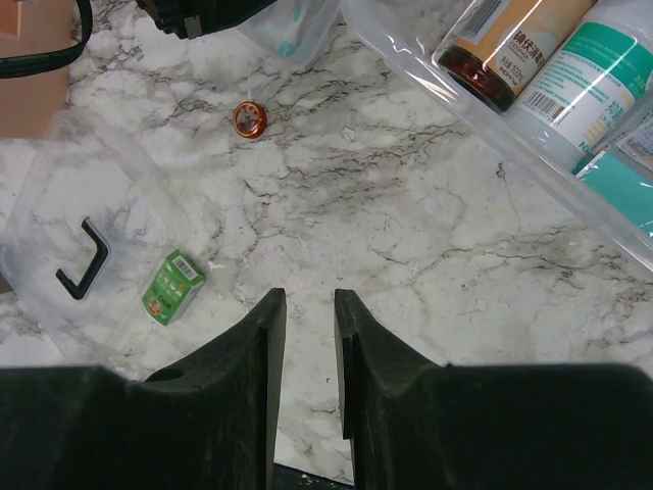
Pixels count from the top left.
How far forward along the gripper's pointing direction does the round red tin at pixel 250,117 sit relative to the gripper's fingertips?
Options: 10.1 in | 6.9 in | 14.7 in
6.9 in
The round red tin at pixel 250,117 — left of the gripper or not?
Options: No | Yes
Yes
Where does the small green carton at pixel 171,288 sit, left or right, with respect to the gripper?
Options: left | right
left
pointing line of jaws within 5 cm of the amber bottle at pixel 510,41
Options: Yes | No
No
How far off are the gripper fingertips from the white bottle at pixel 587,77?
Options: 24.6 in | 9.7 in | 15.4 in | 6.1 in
6.1 in
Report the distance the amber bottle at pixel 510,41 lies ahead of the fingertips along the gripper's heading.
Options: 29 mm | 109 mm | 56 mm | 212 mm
109 mm
